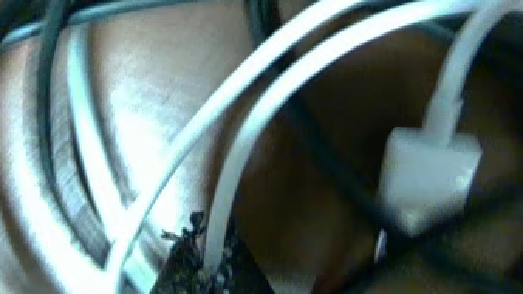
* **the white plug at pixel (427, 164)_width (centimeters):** 1.5
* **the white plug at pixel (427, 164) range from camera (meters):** 0.087
